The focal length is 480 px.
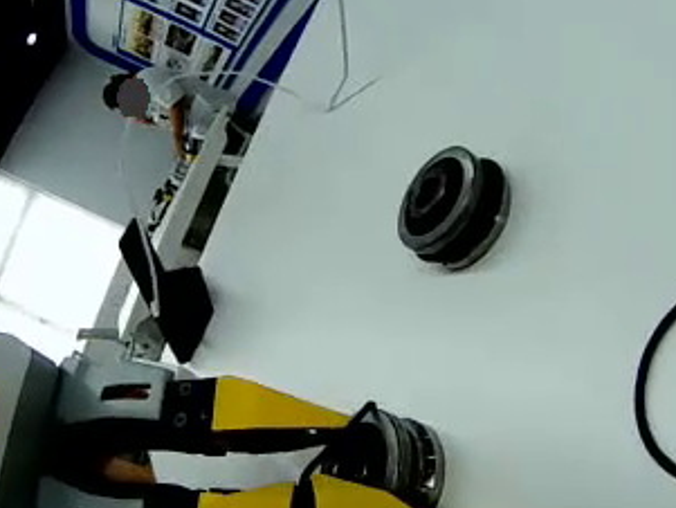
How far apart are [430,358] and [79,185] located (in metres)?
4.221

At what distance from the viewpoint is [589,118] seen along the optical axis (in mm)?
134

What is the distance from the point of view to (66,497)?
139 mm

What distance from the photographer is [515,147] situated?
16.4 centimetres

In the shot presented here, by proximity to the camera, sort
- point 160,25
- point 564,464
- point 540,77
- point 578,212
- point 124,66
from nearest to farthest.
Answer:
point 564,464 < point 578,212 < point 540,77 < point 160,25 < point 124,66

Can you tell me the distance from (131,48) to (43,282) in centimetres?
215.5

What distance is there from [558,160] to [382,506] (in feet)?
0.379

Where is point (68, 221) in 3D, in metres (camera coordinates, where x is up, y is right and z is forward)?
(0.287, -2.298, 3.601)

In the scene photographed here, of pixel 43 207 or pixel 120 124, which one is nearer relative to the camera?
pixel 43 207

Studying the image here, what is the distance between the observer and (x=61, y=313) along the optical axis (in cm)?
348.8

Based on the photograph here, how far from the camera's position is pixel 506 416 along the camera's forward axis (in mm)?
118

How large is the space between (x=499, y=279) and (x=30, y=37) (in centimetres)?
430.6

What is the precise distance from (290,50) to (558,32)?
10.803 ft

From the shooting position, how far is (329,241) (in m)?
0.284

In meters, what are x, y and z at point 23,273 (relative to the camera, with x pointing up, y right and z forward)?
(-0.157, -2.655, 3.398)

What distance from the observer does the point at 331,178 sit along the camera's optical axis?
1.094 feet

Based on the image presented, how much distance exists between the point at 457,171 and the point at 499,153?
0.092 ft

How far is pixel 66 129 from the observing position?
366.5cm

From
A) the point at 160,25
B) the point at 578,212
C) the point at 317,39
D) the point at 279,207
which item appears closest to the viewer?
the point at 578,212

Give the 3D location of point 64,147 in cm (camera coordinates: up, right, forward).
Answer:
(96.3, -241.6, 364.7)

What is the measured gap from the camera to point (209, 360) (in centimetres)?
40.8

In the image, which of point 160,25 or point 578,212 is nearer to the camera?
point 578,212

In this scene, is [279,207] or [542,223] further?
[279,207]
